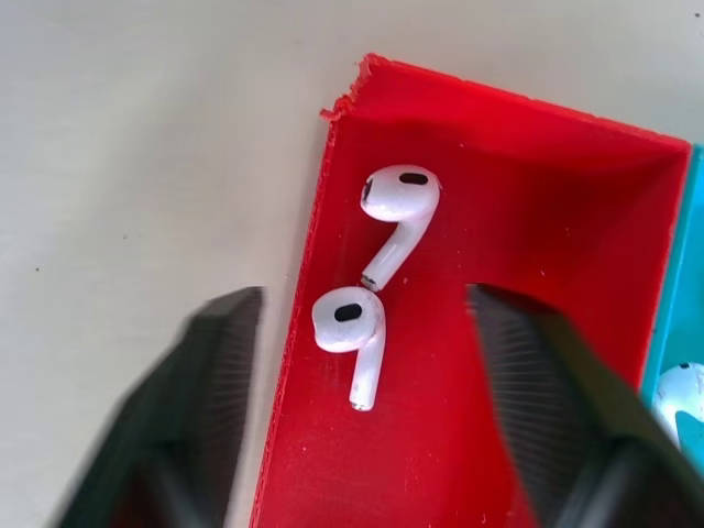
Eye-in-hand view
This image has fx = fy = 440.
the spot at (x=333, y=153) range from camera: 4.7 inches
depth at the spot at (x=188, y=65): 4.6 inches
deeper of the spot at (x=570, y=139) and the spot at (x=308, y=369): the spot at (x=308, y=369)
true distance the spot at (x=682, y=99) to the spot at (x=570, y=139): 2.5 inches
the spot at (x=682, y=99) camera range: 5.2 inches
